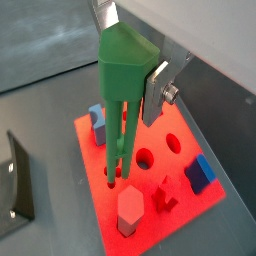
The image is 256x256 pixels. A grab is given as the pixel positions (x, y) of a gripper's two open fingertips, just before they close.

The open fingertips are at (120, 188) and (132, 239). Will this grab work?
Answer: Yes

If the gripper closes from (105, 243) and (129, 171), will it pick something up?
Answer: Yes

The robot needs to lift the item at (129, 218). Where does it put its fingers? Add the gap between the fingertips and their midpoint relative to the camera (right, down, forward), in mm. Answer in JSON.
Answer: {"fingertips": [[109, 203], [148, 219]], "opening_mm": 53, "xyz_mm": [5, 82, 203]}

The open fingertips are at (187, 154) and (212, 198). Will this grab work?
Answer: Yes

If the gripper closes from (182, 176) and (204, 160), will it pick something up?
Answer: Yes

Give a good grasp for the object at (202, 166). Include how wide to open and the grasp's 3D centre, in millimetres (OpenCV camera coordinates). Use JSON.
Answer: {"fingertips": [[185, 157], [211, 195]], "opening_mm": 63, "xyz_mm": [130, 64, 278]}

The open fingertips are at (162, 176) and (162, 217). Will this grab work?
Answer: Yes

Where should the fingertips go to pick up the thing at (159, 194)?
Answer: [[153, 182], [178, 215]]

